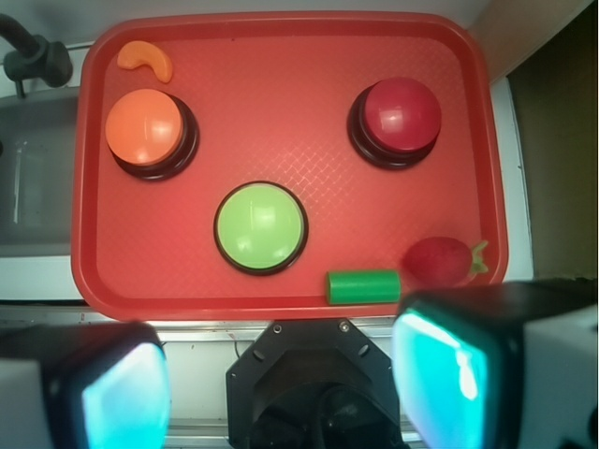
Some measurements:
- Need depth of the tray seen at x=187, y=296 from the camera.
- In camera coordinates, the tray seen at x=187, y=296 has a depth of 29.0cm.
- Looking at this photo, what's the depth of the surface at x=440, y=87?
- Relative to the camera, the surface at x=440, y=87 sits at a depth of 31.0cm.
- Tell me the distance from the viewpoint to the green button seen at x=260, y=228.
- Measured from the camera, the green button seen at x=260, y=228 is 26.0cm away.
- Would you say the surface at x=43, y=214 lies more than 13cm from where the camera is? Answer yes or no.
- yes
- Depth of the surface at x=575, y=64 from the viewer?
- Looking through the camera, the surface at x=575, y=64 is about 23.3cm away.
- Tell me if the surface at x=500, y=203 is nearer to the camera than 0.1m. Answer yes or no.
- no
